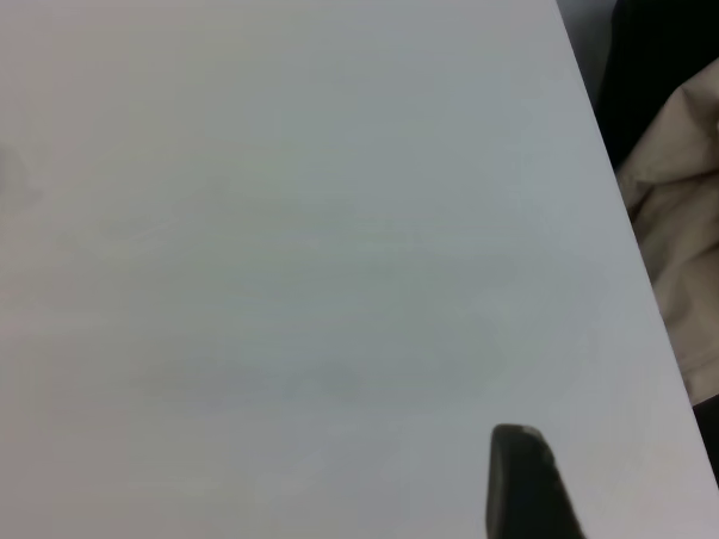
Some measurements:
Checking: how far is the spot at pixel <483, 193> from my camera right now in centimeters?
Seen from the camera, the spot at pixel <483, 193> lies at a depth of 50.4 centimeters.
For this image, determine the depth of the spot at pixel <419, 143>. Report lengths in centimeters.
In camera coordinates, the spot at pixel <419, 143> has a depth of 52.2 centimeters.
Say how far the spot at pixel <212, 290> is from the spot at pixel <271, 346>. Report lengths in centimeters.
Taking depth into account, the spot at pixel <212, 290> and the spot at pixel <271, 346> are 5.4 centimeters apart.
Please give distance of the spot at pixel <407, 180> from the spot at pixel <483, 193>. Report lengths in centimeters.
Straight-line distance, the spot at pixel <407, 180> to the spot at pixel <483, 193>: 5.3 centimeters.
Range to the spot at pixel <228, 32> in centimeters?
The distance from the camera to the spot at pixel <228, 32> is 56.1 centimeters.
how far apart the spot at pixel <228, 32> and the spot at pixel <419, 143>
Report lengths in centimeters.
distance from the spot at pixel <228, 32> to the spot at pixel <419, 143> is roughly 17.4 centimeters
By how much does the camera's distance to the spot at pixel <330, 42> exceed its distance to the spot at pixel <271, 346> in centimeters?
Taking the spot at pixel <271, 346> as the reference, the spot at pixel <330, 42> is farther away by 12.7 centimeters.
